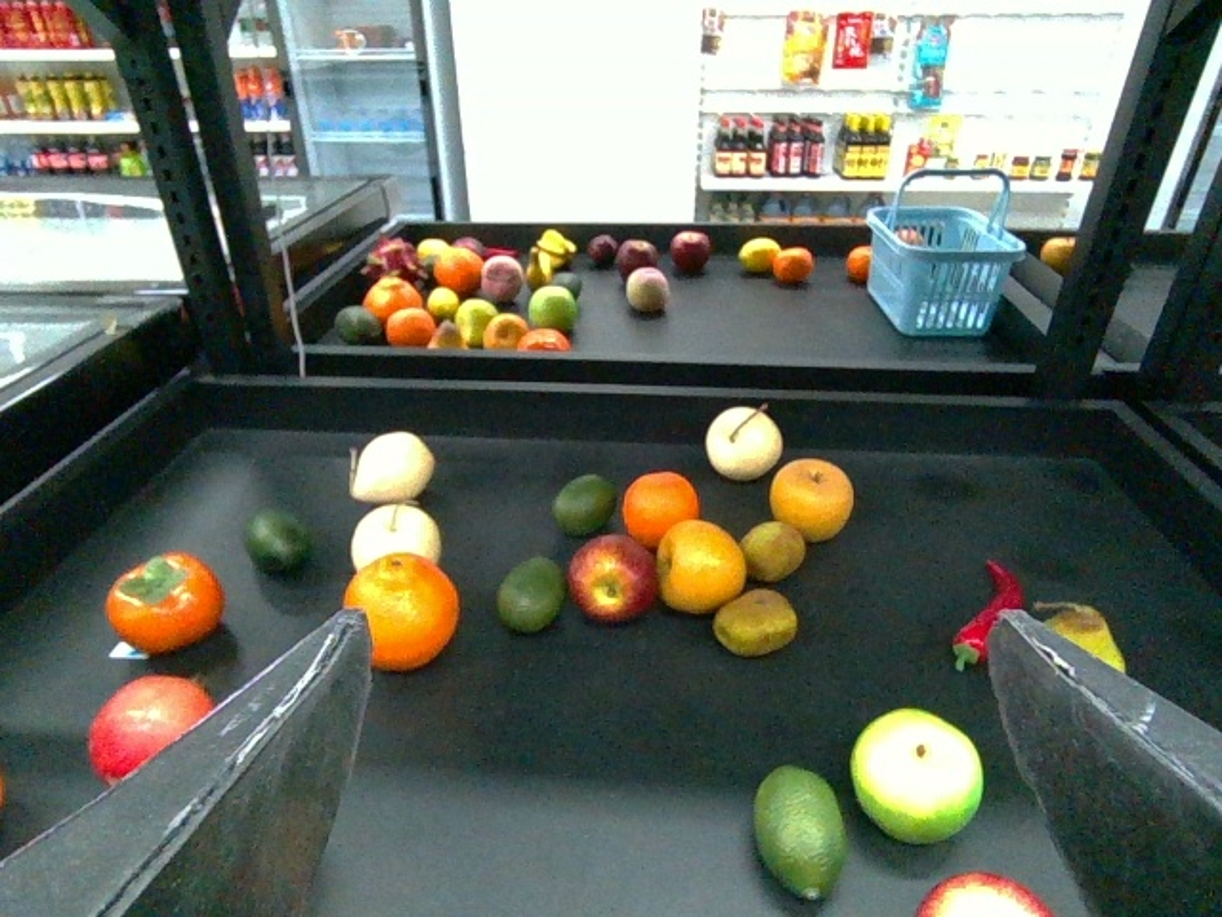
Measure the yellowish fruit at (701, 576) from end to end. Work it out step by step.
Real size: about 8.7 cm
Edge pixels: (701, 520), (701, 614)
Size in pixels = 614 - 520 = 94 px
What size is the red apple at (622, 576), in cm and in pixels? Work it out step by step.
Real size: about 8.1 cm
Edge pixels: (569, 587), (655, 570)
Size in pixels = sqrt((655 - 569)^2 + (587 - 570)^2) = 88 px
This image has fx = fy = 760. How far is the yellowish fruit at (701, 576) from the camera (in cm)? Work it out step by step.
Depth = focal length * real size / size in pixels = 760 * 8.7 / 94 = 70.3 cm
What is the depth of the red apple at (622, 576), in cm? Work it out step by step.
Depth = focal length * real size / size in pixels = 760 * 8.1 / 88 = 70.0 cm
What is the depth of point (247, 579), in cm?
75.7
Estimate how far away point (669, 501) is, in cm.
76.9
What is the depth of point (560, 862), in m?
0.508
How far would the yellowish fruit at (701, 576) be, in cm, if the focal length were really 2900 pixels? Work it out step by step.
Depth = focal length * real size / size in pixels = 2900 * 8.7 / 94 = 268.4 cm
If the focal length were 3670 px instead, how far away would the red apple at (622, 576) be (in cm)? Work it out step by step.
Depth = focal length * real size / size in pixels = 3670 * 8.1 / 88 = 337.8 cm
